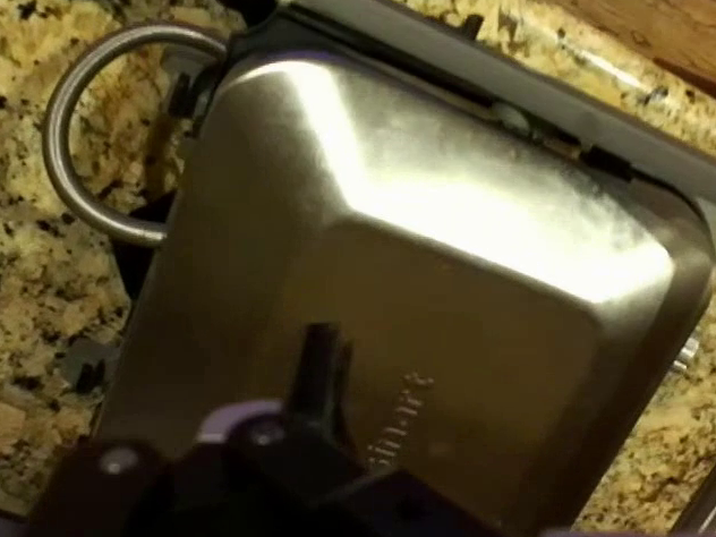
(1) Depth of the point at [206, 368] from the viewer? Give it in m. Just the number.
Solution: 0.337
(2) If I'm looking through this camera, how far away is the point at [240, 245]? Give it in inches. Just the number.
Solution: 12.6
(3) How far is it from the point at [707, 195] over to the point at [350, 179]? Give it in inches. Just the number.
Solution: 5.0
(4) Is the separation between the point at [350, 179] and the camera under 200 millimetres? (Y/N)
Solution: N
